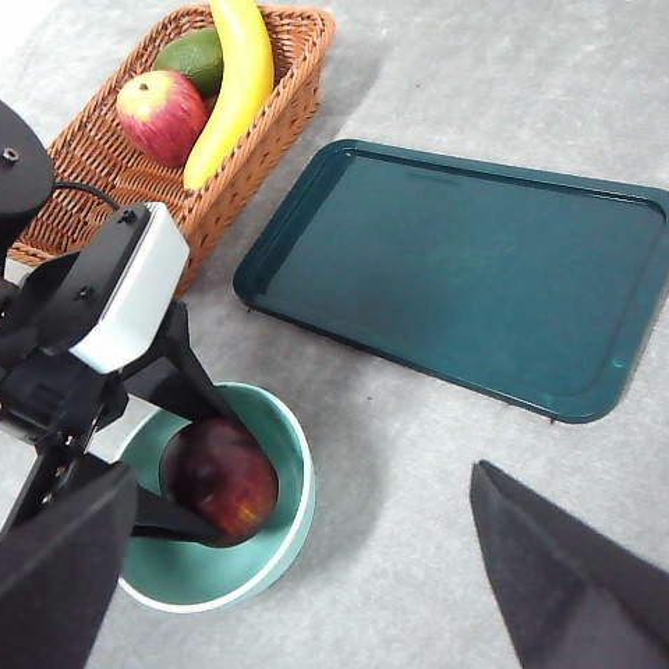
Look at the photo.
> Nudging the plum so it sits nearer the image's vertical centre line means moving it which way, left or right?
Right.
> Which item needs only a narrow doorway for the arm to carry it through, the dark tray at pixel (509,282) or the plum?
The plum.
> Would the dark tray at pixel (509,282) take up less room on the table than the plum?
No.
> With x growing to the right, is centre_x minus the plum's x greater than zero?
Yes.
